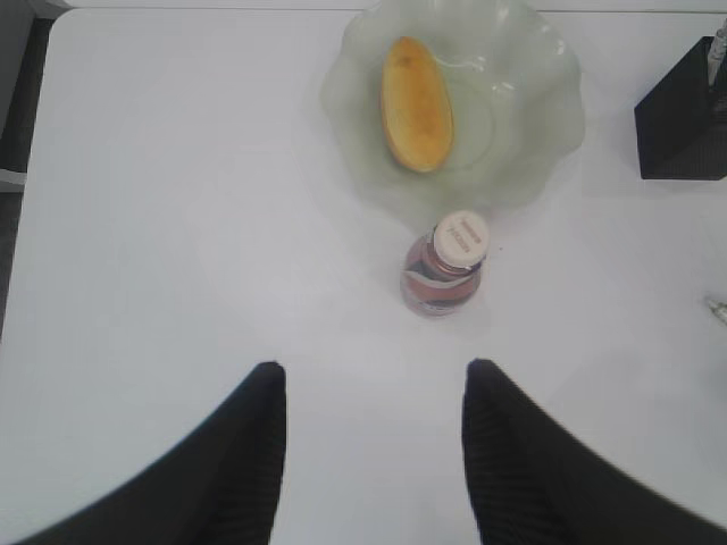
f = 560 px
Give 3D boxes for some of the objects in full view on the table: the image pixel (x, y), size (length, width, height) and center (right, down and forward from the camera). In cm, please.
1. plastic bottle: [442, 270], [4.6, 4.6, 16.6], [5.1, 0.6, 40.0] cm

